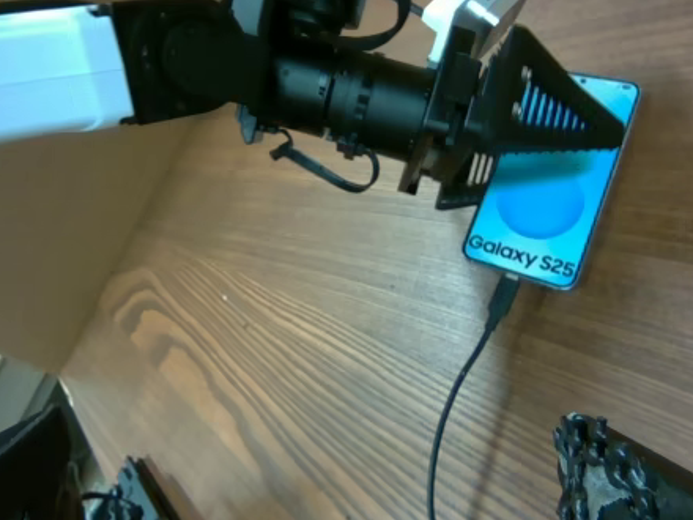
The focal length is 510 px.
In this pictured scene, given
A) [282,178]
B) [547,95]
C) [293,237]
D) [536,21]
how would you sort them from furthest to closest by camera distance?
[282,178] > [293,237] > [536,21] > [547,95]

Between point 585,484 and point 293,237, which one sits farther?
point 293,237

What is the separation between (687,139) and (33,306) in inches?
34.75

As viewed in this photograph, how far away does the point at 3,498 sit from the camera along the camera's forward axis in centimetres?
7.4

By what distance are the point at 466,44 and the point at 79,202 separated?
2.473ft

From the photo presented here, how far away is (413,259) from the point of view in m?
0.411

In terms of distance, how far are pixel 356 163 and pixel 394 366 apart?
225mm

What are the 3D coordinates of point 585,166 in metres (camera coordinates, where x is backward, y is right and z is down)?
(-0.331, 0.151, -0.060)

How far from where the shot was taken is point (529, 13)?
437mm

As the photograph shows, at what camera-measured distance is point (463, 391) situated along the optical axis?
0.334 meters

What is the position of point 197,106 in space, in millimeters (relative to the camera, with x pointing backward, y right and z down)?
(-258, -77, -79)

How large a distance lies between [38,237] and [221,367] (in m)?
0.477

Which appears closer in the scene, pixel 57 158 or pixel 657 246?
pixel 657 246

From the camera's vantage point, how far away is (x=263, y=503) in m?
0.408

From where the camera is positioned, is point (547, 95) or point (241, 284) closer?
point (547, 95)

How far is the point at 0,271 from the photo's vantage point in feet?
2.520

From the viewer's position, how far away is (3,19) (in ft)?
0.699

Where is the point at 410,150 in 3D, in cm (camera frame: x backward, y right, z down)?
(-28.9, 3.5, -6.2)

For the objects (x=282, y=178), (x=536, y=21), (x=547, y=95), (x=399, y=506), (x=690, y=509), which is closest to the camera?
(x=690, y=509)

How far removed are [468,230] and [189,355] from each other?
1.209ft

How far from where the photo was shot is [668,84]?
0.327 meters

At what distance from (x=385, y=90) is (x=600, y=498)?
0.235m

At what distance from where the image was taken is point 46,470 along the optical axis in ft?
0.280
